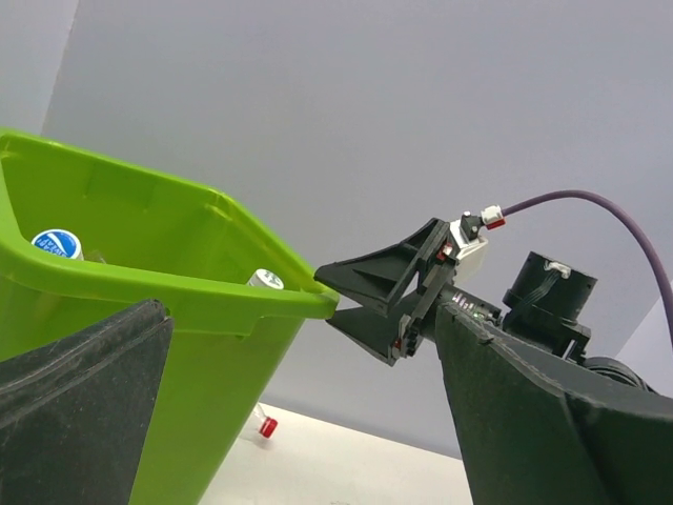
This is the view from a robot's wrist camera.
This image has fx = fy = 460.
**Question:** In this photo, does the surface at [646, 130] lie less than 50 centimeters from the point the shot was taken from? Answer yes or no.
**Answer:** no

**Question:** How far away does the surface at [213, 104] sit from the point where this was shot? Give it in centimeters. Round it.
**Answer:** Roughly 69 centimeters from the viewpoint.

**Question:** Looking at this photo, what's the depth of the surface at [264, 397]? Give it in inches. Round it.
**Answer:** Approximately 35 inches.

